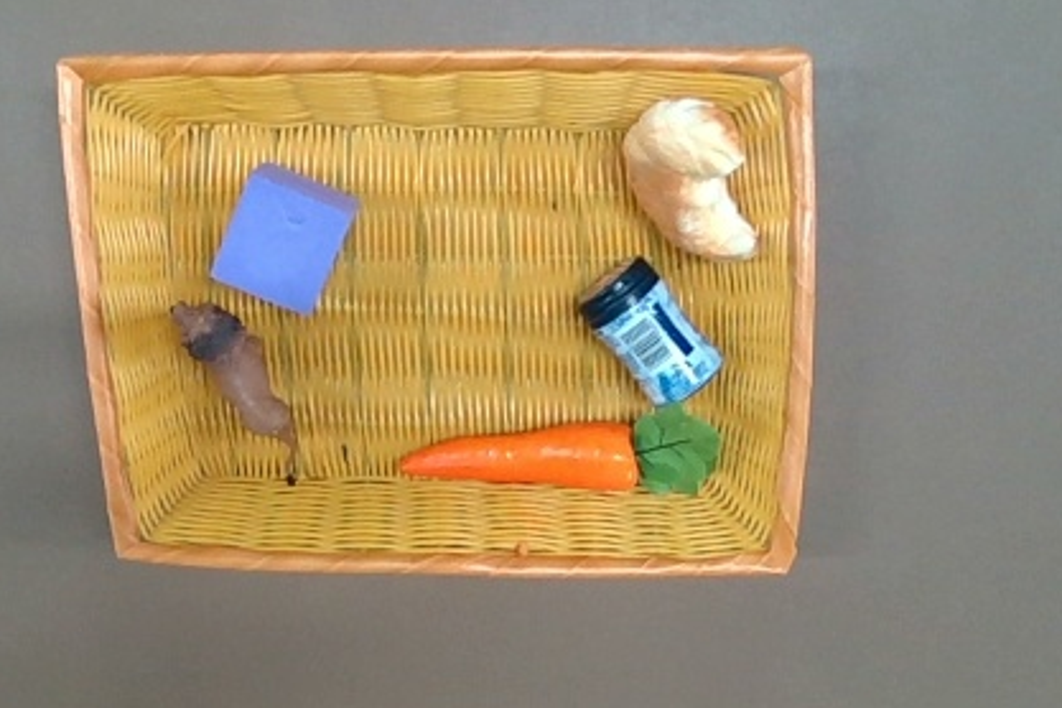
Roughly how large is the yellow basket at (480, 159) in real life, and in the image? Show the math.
True size ≈ 39.3 cm
Edges: (81, 316), (810, 311)
Apparent size = √((810 − 81)² + (316 − 311)²) = 729 px
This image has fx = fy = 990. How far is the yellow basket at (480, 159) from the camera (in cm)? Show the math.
Distance = focal length × true size / apparent size = 990 × 39.3 / 729 = 53.4 cm
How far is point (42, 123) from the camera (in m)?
0.590
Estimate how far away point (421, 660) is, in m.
0.645
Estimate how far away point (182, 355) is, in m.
0.599
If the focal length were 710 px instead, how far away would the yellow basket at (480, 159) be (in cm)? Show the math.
Distance = focal length × true size / apparent size = 710 × 39.3 / 729 = 38.3 cm
